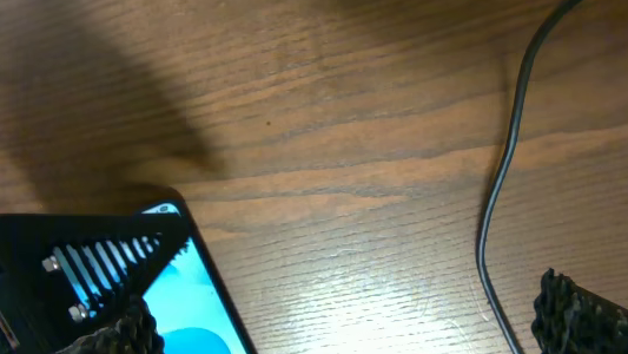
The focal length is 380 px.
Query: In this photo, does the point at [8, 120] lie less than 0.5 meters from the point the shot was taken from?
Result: yes
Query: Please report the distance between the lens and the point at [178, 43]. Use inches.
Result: 10 inches
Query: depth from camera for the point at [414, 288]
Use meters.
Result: 0.23 meters
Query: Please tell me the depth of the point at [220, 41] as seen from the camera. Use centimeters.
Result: 24 centimeters
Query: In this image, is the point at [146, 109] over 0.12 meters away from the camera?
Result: yes
